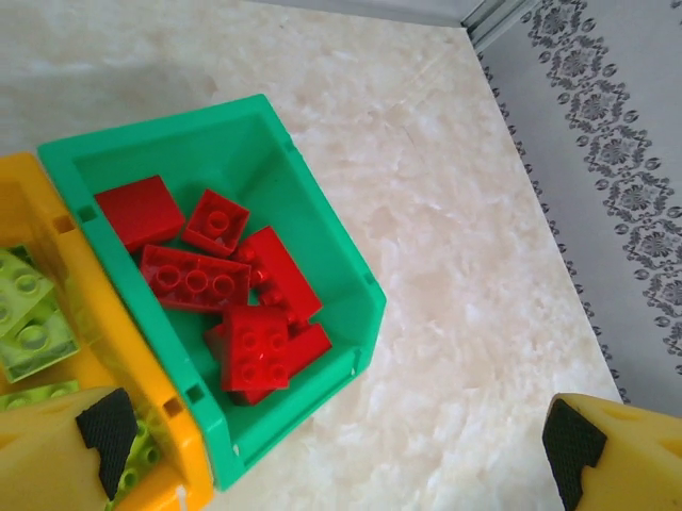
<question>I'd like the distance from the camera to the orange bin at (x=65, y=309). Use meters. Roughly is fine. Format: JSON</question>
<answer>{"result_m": 0.21}</answer>
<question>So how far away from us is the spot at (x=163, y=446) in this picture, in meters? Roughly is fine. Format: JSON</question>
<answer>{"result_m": 0.20}</answer>
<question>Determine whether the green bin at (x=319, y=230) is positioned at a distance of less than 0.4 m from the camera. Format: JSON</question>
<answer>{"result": true}</answer>
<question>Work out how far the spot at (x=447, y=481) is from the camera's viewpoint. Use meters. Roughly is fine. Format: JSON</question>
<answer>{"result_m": 0.33}</answer>
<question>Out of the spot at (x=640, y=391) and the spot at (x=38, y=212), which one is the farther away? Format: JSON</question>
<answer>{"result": "spot at (x=640, y=391)"}</answer>
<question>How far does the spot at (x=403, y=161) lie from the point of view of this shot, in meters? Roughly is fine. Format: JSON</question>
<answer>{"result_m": 0.40}</answer>
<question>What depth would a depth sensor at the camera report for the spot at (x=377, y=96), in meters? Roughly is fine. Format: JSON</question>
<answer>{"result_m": 0.41}</answer>
